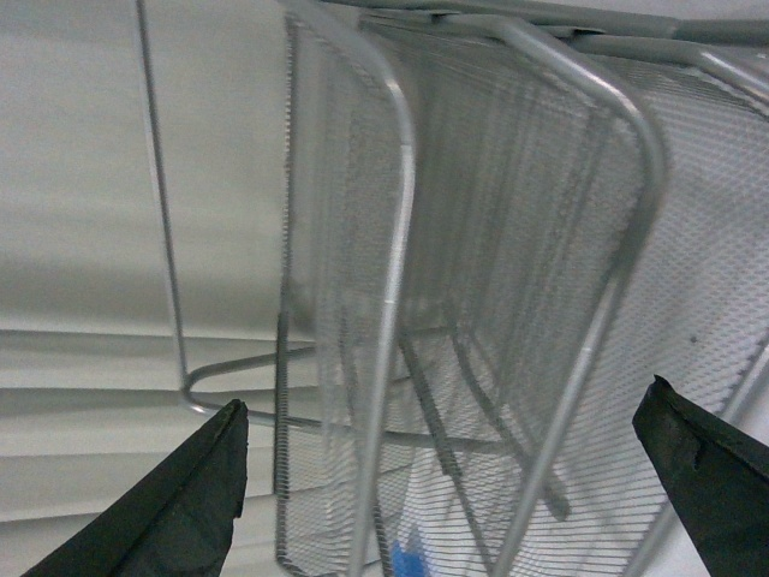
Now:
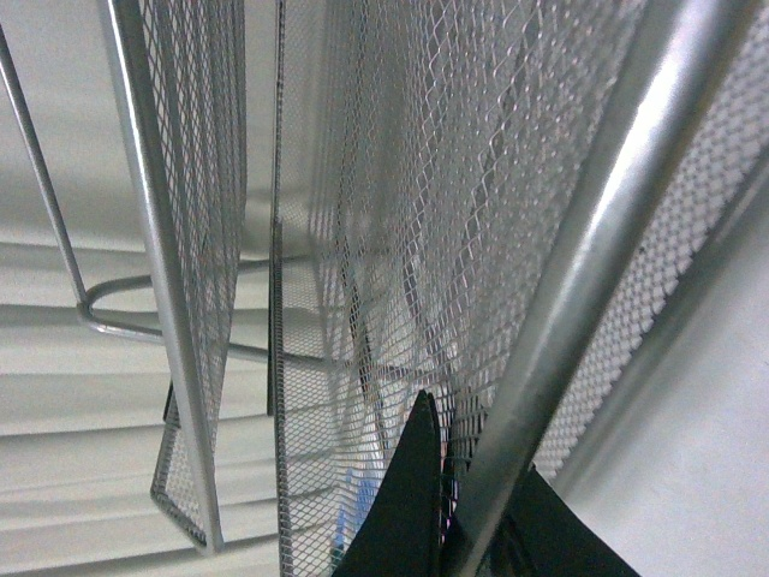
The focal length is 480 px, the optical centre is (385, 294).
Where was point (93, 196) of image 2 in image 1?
[183, 288]
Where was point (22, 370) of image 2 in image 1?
[105, 450]
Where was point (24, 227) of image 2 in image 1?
[125, 318]
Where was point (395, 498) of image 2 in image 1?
on the gripper
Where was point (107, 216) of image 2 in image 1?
[195, 305]
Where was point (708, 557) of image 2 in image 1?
out of view
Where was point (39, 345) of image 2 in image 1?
[123, 425]
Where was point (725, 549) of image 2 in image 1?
out of view
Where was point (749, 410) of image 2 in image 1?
out of view
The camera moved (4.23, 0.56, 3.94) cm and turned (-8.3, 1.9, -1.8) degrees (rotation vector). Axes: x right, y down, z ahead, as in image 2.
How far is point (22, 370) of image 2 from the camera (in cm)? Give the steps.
Same point in image 1: (105, 450)
Lens distortion: small
With the camera's turn undone = (105, 450) rotated by (8.3, -1.9, 1.8) degrees = (90, 370)
Parallax in x = 90 - 22 = 68 px
Pixels from centre = 90 - 385 = -295 px
Depth = (focal length · move right - pixels from centre · move ahead) / parallax = (480 · 4.23 - (-295) · 3.94) / 68 = (2030.4 - (-1162.3)) / 68 = 3192.7 / 68 = 47.0 cm
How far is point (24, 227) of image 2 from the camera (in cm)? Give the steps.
Same point in image 1: (125, 318)
Lens distortion: small
With the camera's turn undone = (125, 318) rotated by (8.3, -1.9, 1.8) degrees = (103, 239)
Parallax in x = 103 - 24 = 79 px
Pixels from centre = 103 - 385 = -282 px
Depth = (focal length · move right - pixels from centre · move ahead) / parallax = (480 · 4.23 - (-282) · 3.94) / 79 = (2030.4 - (-1111.08)) / 79 = 3141.48 / 79 = 39.8 cm
